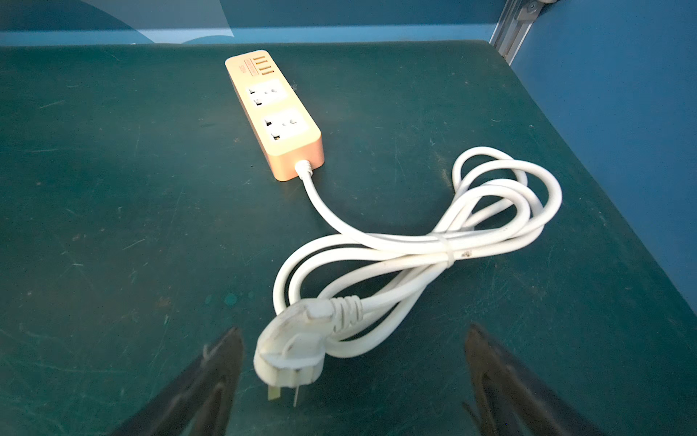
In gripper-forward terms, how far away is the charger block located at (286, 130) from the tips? 161 millimeters
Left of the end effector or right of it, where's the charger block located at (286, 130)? left
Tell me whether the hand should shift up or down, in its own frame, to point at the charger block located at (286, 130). up
